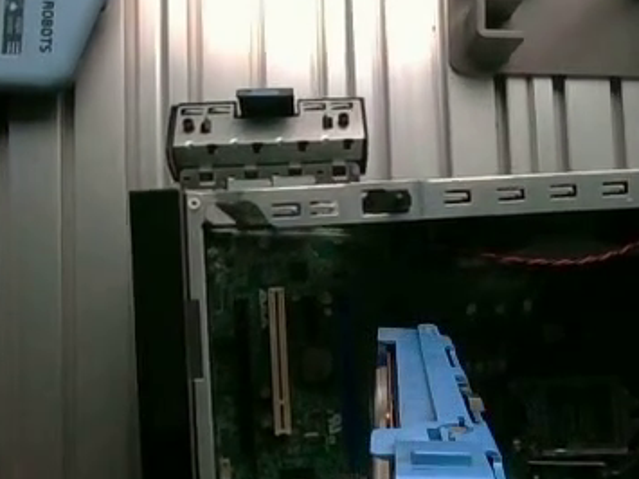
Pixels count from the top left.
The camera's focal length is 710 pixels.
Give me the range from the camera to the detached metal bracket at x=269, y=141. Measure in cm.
Roughly 32.5 centimeters.
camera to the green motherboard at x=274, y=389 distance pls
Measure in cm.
Roughly 42.3 centimeters.
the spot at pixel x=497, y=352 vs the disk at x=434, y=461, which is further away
The spot at pixel x=497, y=352.
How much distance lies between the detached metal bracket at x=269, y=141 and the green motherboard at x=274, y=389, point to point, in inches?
Roughly 6.5 inches.
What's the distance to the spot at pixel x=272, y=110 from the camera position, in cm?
Roughly 32.9 centimeters.
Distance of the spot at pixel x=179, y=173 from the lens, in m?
Roughly 0.333 meters.
